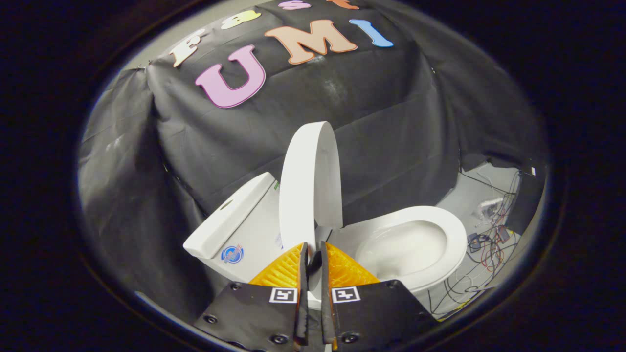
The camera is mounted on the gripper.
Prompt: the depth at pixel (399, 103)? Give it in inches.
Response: 23.3 inches

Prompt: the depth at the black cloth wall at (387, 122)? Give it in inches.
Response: 24.4 inches

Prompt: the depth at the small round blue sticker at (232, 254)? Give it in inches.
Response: 9.1 inches

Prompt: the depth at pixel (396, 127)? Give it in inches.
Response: 24.9 inches

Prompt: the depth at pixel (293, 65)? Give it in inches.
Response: 18.1 inches

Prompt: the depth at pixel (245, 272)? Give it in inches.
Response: 9.3 inches

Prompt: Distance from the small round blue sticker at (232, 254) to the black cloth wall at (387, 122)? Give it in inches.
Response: 29.9 inches

